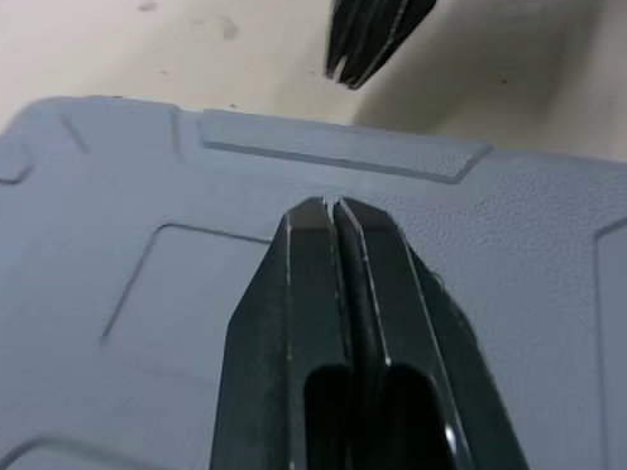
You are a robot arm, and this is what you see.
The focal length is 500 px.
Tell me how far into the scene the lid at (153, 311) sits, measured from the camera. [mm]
Looks like 99 mm.

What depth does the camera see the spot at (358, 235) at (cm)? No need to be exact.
Around 7 cm.

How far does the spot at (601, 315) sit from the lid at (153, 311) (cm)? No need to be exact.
Estimated: 8 cm.

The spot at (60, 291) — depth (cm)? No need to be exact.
10 cm.

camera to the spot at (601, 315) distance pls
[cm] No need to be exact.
Roughly 9 cm.

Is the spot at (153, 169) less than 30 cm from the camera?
yes

